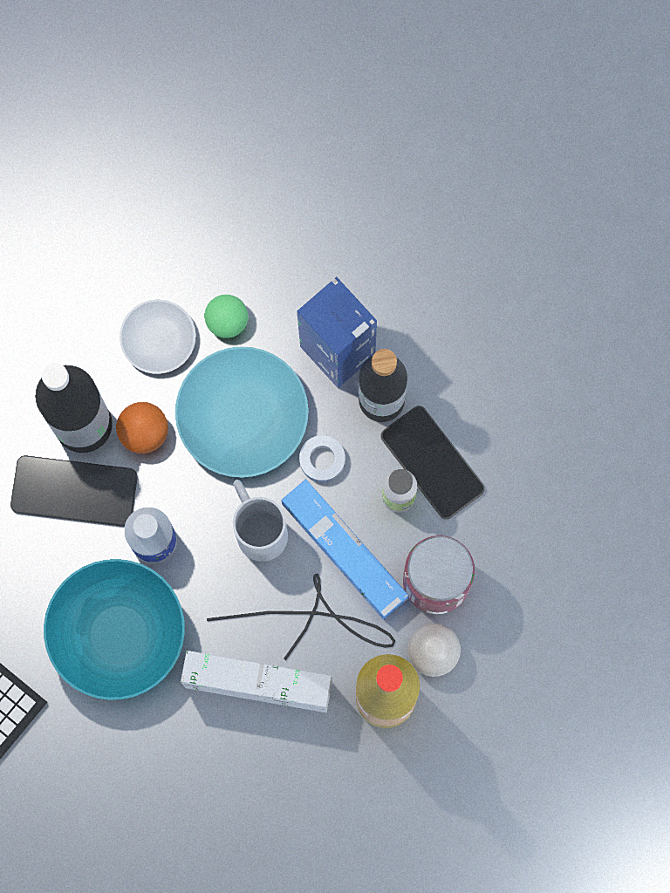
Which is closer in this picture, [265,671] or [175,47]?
[265,671]

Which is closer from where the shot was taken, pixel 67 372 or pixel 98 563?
pixel 67 372

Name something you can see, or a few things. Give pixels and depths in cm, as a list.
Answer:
- phone (73, 490): 305.2 cm
- ball (226, 316): 304.4 cm

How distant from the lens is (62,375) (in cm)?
278.0

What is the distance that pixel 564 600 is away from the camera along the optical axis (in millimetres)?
3031

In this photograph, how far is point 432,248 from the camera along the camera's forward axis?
311.6 centimetres

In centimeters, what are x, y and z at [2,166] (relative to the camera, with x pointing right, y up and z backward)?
(-44.0, 37.1, -314.0)

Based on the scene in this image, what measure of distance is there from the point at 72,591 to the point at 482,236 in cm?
70.8

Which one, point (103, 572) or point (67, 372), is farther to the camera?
point (103, 572)

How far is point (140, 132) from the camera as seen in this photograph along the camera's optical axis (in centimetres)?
314.7

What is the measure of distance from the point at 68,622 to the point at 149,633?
104 mm

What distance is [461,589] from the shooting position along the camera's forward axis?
9.540ft

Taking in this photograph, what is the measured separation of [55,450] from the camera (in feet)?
10.074

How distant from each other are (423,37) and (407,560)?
72.7cm

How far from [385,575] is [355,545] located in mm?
53

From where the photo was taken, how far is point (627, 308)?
3.100 m

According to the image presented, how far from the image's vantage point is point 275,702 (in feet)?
9.788

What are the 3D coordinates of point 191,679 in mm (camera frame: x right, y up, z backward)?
(-176, -287, -2921)
